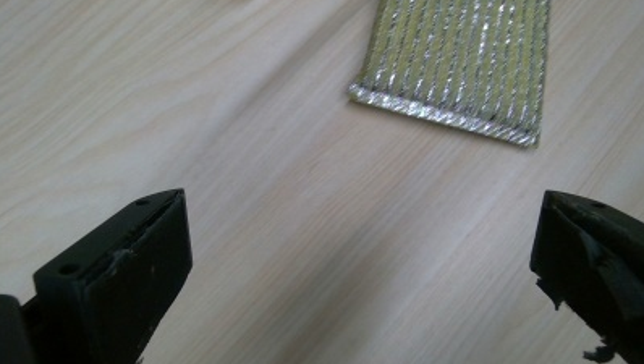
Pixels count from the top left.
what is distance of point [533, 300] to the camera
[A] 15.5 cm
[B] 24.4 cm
[A] 15.5 cm
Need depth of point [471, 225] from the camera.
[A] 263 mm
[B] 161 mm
[B] 161 mm
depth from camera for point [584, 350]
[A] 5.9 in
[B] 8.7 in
[A] 5.9 in
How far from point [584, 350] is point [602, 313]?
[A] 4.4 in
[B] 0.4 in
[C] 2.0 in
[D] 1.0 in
[A] 4.4 in
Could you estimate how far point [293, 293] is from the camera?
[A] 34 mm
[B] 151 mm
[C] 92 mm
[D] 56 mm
[B] 151 mm
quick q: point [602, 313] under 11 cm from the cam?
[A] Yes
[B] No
[A] Yes
